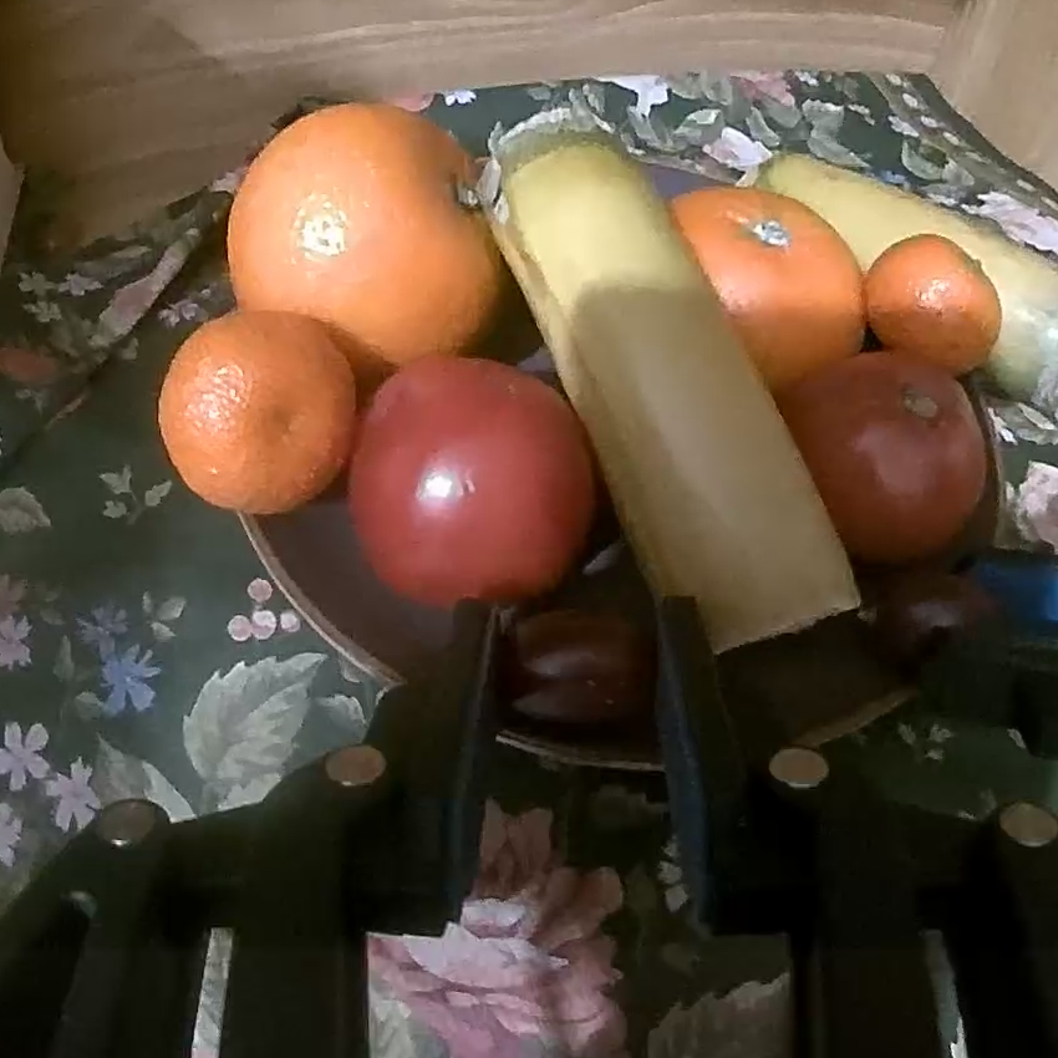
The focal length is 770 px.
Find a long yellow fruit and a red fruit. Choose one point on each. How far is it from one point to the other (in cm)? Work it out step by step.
Long yellow fruit: pixel (721, 514), depth ≈ 13.0 cm
Red fruit: pixel (472, 463), depth ≈ 12.7 cm
Gap in the image plane ≈ 4.3 cm
Depth gap = 13.0 − 12.7 = 0.3 cm
Distance = √(gap in the image plane² + depth gap²) = √(4.3² + 0.3²) = 4.3 cm
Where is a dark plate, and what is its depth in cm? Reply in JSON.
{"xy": [832, 688], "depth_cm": 13.7}
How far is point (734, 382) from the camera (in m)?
0.139
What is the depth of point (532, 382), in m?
0.139
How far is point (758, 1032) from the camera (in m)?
0.102
